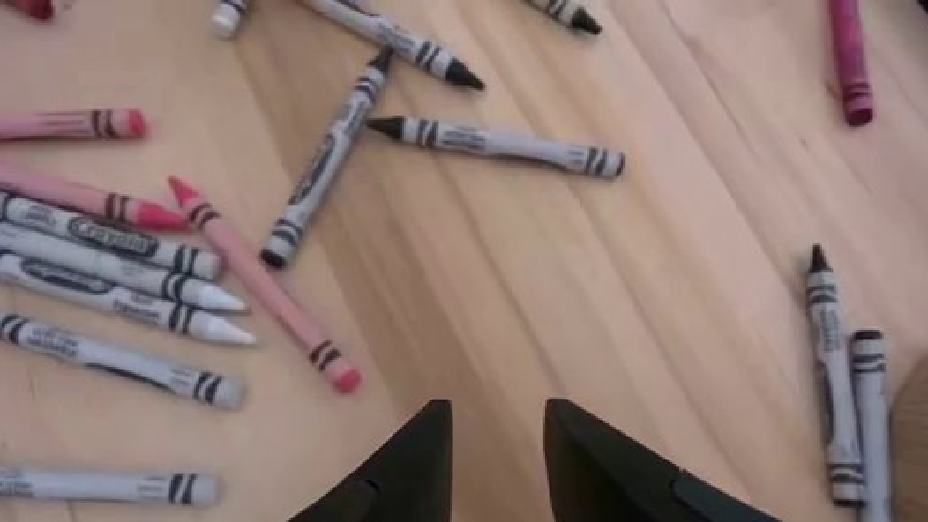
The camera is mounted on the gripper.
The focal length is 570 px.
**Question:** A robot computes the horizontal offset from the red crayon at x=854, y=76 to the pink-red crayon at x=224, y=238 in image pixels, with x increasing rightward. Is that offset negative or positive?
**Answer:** negative

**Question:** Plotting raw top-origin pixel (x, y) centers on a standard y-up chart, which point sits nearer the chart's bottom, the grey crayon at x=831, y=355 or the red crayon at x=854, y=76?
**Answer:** the red crayon

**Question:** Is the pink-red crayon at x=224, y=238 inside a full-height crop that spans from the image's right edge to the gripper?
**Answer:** no

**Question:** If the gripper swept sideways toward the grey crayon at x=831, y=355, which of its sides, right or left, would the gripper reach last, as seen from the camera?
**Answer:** right

